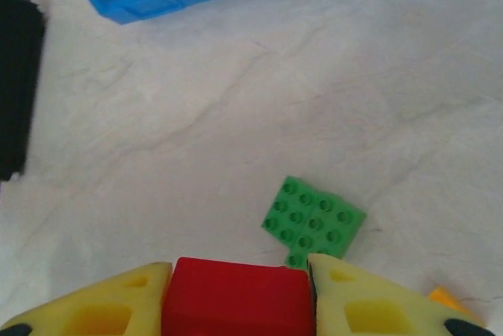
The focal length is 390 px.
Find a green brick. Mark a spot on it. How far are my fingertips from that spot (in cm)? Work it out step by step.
Where the fingertips would meet: pixel (234, 280), depth ≈ 9.3 cm
Green brick: pixel (311, 221), depth ≈ 28.7 cm
Ahead = object depth - fingertip depth = 28.7 - 9.3 = 19.4 cm
Right of the fingertips ≈ 6.0 cm
Down from the fingertips ≈ 2.9 cm
Distance = √(ahead² + right² + down²) = √(19.4² + 6.0² + 2.9²) = 20.5 cm
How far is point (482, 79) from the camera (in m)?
0.254
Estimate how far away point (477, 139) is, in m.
0.249
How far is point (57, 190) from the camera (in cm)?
54.3
